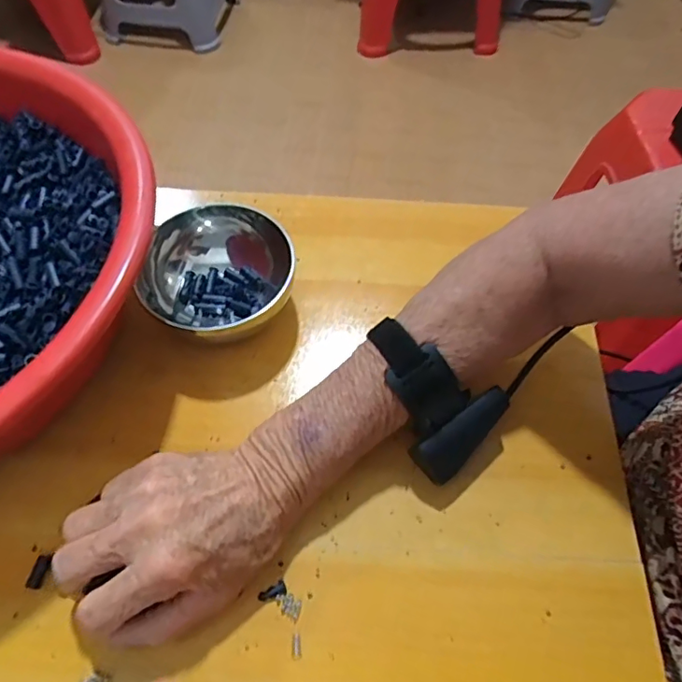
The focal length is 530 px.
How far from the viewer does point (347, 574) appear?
0.327 metres

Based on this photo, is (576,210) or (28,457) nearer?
(576,210)

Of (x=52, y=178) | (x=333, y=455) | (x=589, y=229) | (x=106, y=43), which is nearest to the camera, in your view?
(x=589, y=229)

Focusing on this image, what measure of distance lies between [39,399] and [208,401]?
0.374 ft

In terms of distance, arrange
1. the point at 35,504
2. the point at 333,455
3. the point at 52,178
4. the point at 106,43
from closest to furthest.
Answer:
1. the point at 333,455
2. the point at 35,504
3. the point at 52,178
4. the point at 106,43

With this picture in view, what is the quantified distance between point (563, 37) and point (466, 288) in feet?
5.196

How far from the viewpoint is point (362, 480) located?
35.5cm

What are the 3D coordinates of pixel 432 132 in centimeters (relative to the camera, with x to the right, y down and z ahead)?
(22.9, -52.2, 131.9)

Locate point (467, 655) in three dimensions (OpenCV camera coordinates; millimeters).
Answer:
(73, 181, 305)

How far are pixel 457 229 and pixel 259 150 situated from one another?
0.983 meters

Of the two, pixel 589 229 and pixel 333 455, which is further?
pixel 333 455

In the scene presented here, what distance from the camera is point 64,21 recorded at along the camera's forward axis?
4.458 ft

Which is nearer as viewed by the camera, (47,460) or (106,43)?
(47,460)

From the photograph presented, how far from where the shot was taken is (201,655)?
12.21 inches

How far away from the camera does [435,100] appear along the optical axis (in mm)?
1347

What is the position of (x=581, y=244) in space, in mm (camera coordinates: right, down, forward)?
(132, -53, 285)

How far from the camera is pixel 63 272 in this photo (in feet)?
1.105

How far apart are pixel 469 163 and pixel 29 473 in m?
1.215

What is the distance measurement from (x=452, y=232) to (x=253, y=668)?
356mm

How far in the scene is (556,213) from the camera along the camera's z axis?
0.303 metres

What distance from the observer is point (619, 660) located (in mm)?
302

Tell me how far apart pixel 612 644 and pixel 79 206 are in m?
0.425

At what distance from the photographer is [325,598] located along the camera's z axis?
12.63 inches
